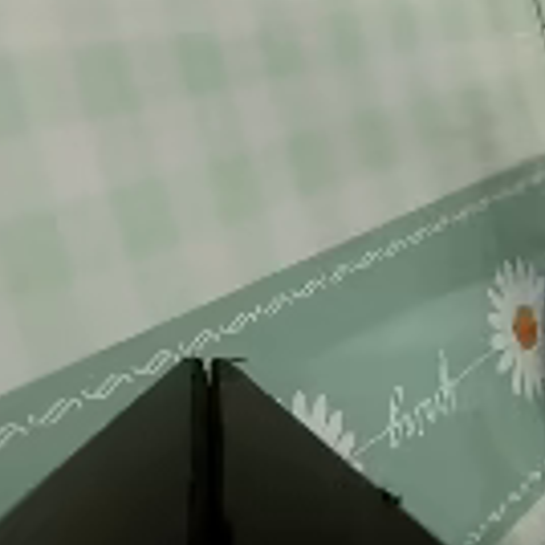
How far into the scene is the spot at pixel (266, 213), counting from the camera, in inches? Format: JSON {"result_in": 23.9}
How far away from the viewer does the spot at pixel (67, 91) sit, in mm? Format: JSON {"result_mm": 502}
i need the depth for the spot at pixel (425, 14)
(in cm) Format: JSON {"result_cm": 77.8}
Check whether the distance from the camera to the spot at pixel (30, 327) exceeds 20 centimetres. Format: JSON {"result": true}
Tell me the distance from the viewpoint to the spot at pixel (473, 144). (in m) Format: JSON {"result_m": 0.809}
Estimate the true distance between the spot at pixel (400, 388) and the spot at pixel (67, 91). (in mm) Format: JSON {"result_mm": 320}
